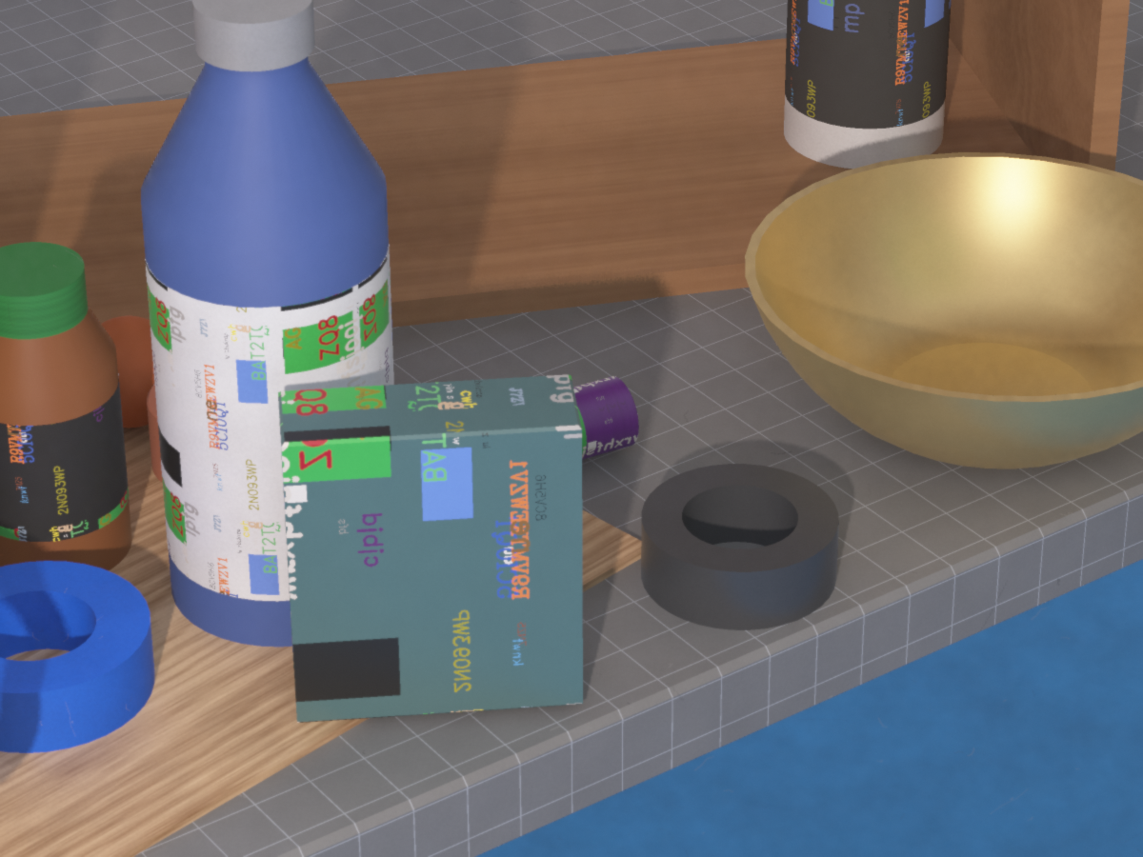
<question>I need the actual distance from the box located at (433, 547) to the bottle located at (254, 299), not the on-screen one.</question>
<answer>roughly 3.0 inches</answer>
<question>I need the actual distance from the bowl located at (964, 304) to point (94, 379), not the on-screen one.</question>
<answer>roughly 11.3 inches</answer>
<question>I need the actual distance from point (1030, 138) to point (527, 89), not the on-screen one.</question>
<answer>roughly 6.9 inches</answer>
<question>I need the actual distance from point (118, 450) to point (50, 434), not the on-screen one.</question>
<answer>roughly 1.0 inches</answer>
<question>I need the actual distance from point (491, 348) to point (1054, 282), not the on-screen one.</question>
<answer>roughly 6.9 inches</answer>
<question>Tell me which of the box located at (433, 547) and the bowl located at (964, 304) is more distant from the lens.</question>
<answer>The bowl sits farther back.</answer>
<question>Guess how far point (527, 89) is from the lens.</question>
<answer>It's 47.7 inches away.</answer>
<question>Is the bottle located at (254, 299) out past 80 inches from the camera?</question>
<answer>No.</answer>
